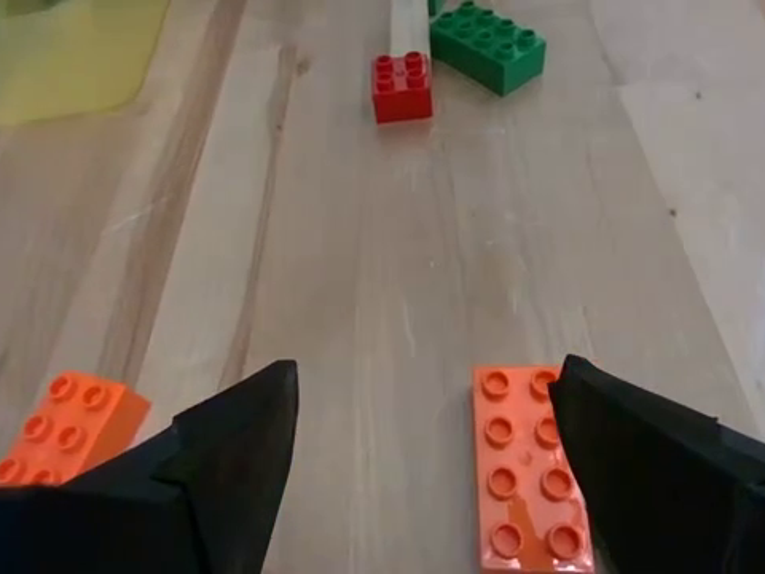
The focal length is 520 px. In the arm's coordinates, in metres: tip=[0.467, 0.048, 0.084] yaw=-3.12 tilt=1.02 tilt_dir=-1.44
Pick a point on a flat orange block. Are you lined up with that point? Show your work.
Flat orange block: pixel (529, 469)
Spot straight below the gripper: (453, 492)
Offset right in the image ≈ 0.025 m
Offset up in the image ≈ 0.000 m
Image right, in the arm's axes = (cos(yaw), sin(yaw)) = (cos(-3.12), sin(-3.12)) = (-1.000, -0.022)
Image up, in the arm's axes = (-sin(yaw), cos(yaw)) = (0.022, -1.000)
Move = offset right × image right + offset up × image up = 0.025 × (-1.000, -0.022) + 0.000 × (0.022, -1.000) = (-0.025, -0.001) m
Target = tip + move = (0.467, 0.048) + (-0.025, -0.001) = (0.442, 0.047) m
Distance to move = √((-0.025)² + (-0.001)²) = 0.025 m
Lined up (within 0.02 m)? 0.025 ≥ 0.02, so no
